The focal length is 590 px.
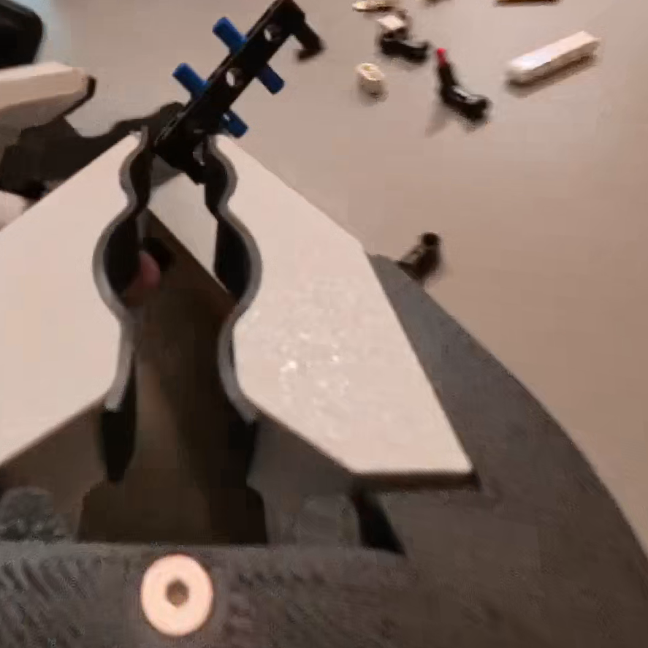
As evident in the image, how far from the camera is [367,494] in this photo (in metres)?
0.071

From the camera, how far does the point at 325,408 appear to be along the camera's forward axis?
0.076 meters

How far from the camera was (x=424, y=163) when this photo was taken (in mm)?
248

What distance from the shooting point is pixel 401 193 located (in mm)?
241

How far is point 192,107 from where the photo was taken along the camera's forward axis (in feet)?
0.436

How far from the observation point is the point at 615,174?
23.4 centimetres

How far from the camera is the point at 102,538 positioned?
183 millimetres

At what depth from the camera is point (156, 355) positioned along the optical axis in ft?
0.699

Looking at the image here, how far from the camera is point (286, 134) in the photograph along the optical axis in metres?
0.268
